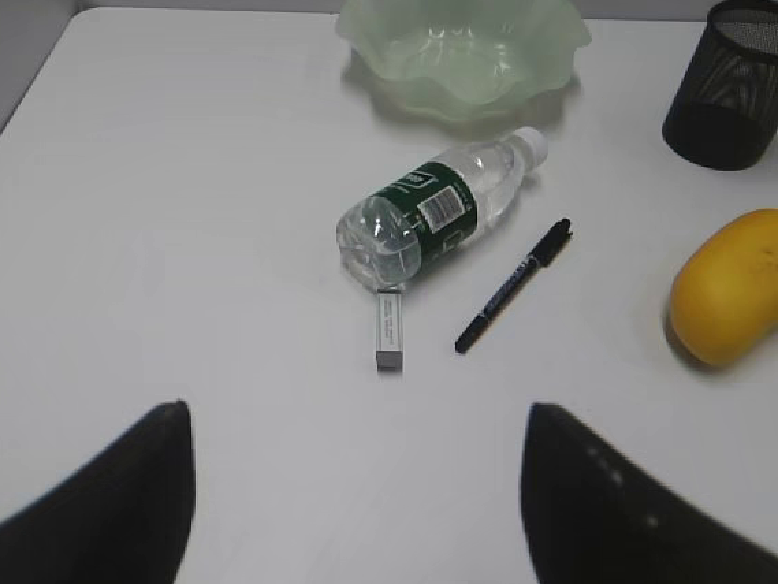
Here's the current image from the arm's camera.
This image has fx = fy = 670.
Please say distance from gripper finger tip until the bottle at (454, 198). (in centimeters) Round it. 32 centimeters
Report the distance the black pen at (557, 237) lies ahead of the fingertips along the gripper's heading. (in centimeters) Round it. 34 centimeters
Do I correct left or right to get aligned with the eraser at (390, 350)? Right
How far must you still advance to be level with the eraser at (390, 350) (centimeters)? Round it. 25 centimeters
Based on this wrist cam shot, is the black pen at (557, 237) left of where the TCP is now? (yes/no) No
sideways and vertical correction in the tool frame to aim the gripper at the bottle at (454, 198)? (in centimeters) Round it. 6 centimeters right, 3 centimeters down
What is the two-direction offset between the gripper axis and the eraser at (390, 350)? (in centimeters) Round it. 2 centimeters right, 11 centimeters down
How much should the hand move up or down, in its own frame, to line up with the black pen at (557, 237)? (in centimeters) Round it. 7 centimeters down
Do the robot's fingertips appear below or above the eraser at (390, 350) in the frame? Below
